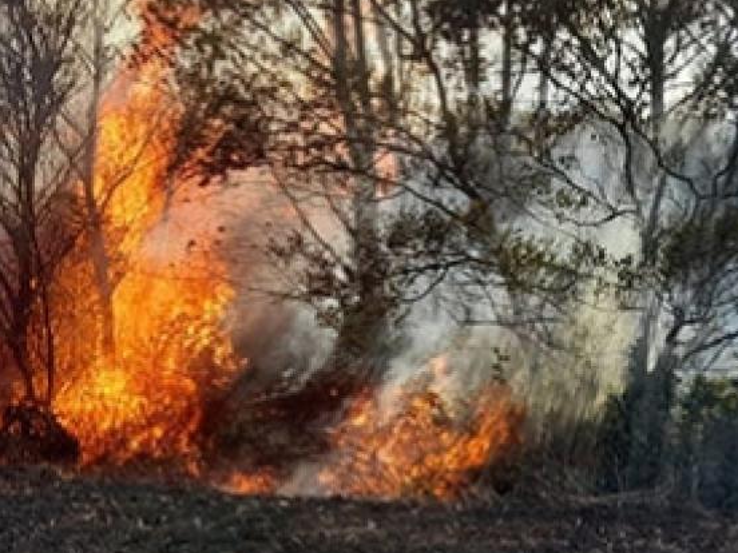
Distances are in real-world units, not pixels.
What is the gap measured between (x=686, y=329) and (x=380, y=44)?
10.7 feet

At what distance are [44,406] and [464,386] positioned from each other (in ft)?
12.3

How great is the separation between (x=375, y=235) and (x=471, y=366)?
1.40m

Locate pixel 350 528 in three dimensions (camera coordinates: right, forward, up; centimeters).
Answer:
(-10, 711, -131)

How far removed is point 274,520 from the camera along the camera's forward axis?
720 centimetres

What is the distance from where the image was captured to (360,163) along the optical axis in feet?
34.2

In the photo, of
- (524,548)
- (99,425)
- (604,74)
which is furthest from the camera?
(99,425)

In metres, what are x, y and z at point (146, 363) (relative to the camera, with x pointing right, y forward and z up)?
(-2.08, 12.58, -0.82)

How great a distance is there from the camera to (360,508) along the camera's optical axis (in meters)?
7.83

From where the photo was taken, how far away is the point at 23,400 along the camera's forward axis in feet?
39.2

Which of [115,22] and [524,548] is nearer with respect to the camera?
[524,548]

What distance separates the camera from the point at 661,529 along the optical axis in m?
7.48

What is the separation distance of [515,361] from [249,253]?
3.09 metres

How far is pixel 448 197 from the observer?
1014cm

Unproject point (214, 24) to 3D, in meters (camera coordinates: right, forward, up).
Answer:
(-1.22, 10.61, 2.00)

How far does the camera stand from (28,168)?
12262 millimetres

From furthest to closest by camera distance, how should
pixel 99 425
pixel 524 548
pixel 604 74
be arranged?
pixel 99 425 → pixel 604 74 → pixel 524 548

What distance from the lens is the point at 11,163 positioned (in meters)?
12.4

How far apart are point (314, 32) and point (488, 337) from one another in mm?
2777

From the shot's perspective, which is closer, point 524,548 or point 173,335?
point 524,548

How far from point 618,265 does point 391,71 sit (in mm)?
2450

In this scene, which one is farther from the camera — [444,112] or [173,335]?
[173,335]

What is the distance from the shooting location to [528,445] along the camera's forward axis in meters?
9.88
